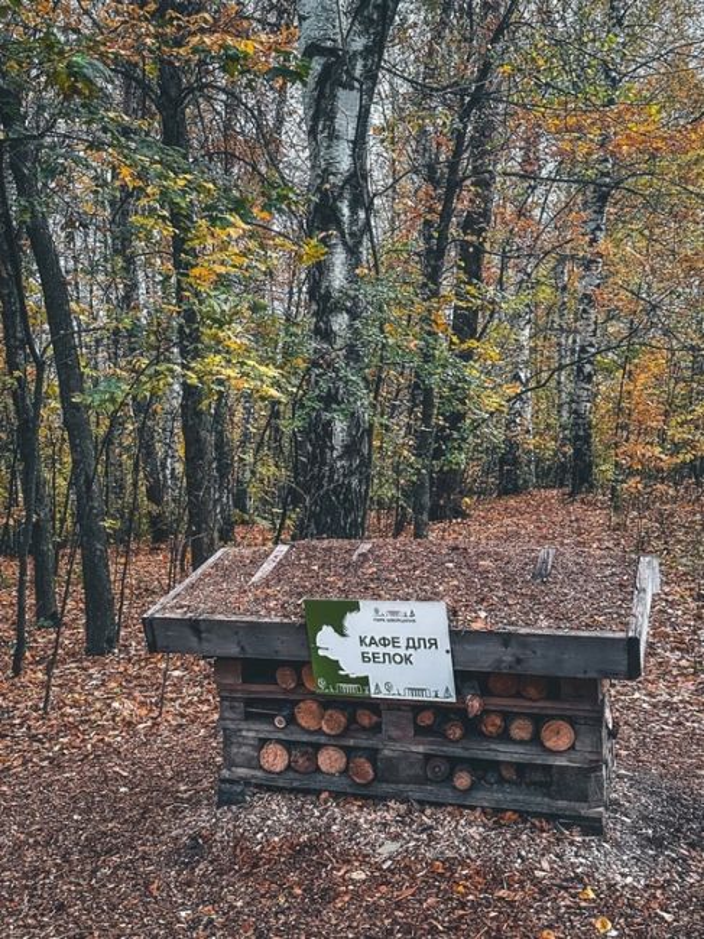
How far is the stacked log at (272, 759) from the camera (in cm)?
389.2
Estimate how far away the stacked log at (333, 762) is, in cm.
380.1
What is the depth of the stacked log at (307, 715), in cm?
379.3
